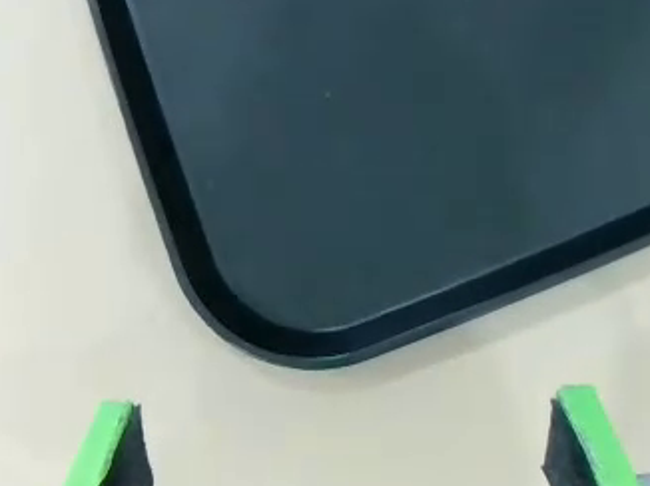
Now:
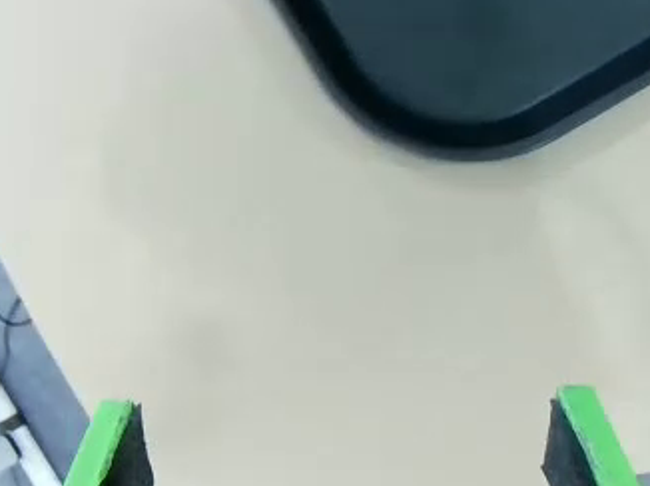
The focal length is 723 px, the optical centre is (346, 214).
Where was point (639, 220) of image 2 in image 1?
[436, 436]
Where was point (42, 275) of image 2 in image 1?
out of view
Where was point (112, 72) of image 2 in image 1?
[18, 222]
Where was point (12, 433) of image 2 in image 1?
out of view
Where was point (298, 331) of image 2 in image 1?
hidden
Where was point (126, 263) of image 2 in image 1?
[5, 386]
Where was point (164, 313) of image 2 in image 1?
[29, 435]
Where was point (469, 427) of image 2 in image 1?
out of view
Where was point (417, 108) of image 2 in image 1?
[258, 310]
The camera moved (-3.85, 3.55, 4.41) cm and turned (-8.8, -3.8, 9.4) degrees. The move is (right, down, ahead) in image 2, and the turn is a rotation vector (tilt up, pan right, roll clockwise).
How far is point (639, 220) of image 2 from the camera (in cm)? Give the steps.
In image 1: (436, 436)
Lens distortion: too large to triangulate
Estimated depth ≈ 24.4 cm
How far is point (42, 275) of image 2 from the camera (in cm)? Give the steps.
In image 1: out of view, so can't triangulate
Estimated depth ≈ 28.9 cm
